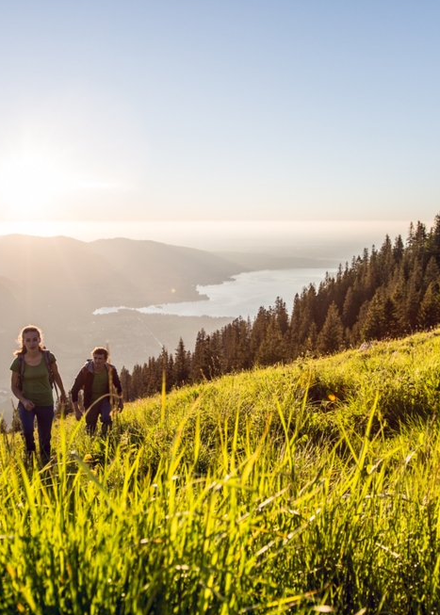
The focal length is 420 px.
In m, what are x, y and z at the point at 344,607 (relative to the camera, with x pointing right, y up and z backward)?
(0.51, -1.24, -1.67)

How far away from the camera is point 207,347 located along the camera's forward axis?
223 ft

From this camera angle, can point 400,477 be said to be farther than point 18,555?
Yes

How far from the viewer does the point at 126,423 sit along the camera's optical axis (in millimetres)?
7743

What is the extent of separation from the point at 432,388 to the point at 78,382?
579 centimetres

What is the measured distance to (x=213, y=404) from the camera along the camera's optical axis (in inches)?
265

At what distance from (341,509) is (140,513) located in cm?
101

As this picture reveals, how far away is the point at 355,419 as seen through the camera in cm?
571

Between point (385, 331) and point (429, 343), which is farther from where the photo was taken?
point (385, 331)

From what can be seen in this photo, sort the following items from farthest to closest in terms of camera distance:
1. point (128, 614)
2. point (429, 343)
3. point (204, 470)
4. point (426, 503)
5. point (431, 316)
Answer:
point (431, 316), point (429, 343), point (204, 470), point (426, 503), point (128, 614)

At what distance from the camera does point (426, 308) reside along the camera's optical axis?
6393 cm

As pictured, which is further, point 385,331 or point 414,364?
point 385,331

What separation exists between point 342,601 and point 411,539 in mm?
479

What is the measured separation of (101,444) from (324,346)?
227 feet

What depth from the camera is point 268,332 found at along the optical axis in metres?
79.1

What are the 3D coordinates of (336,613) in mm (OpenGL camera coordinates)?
(476, -1256, -1664)

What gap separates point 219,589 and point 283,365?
11.3 metres

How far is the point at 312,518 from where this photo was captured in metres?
1.61

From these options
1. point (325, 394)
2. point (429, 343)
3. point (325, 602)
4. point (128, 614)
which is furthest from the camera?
point (429, 343)

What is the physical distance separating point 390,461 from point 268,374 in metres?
5.96

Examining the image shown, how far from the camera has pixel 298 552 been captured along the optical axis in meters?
1.79

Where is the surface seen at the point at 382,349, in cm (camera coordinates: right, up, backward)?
(476, -130, -1225)

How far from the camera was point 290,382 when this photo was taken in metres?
7.66
